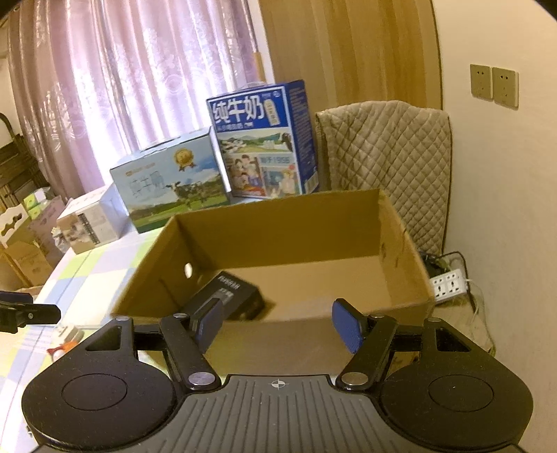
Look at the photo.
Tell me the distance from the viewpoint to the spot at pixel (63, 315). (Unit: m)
around 0.435 m
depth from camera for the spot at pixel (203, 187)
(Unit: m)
around 0.617 m
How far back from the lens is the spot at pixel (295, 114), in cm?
around 49.7 cm
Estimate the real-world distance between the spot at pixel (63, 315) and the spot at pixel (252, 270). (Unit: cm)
around 46.6 cm
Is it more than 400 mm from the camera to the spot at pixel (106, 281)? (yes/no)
yes
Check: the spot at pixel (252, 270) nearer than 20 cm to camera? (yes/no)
no
